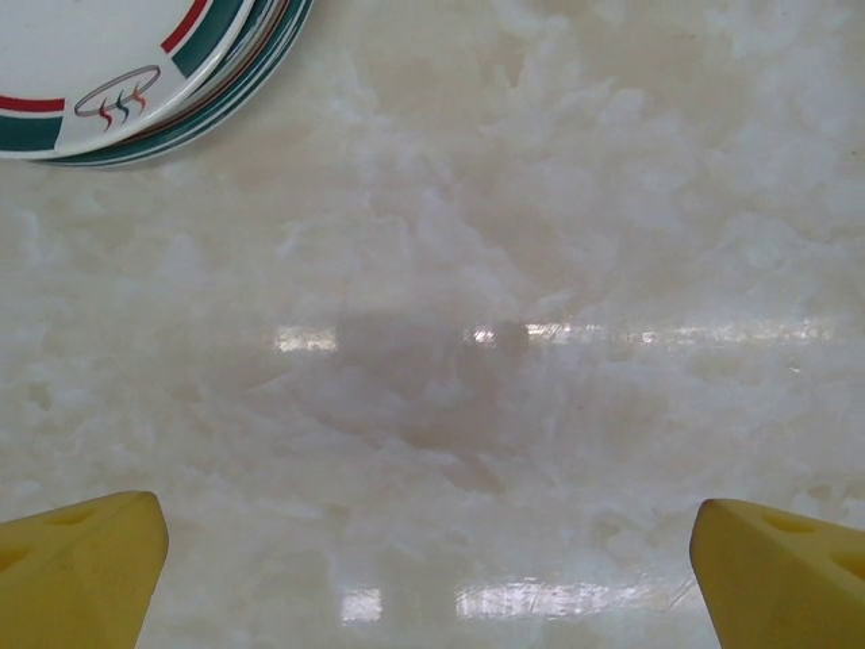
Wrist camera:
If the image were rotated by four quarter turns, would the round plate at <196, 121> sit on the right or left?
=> left
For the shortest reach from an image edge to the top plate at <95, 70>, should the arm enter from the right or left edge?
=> left
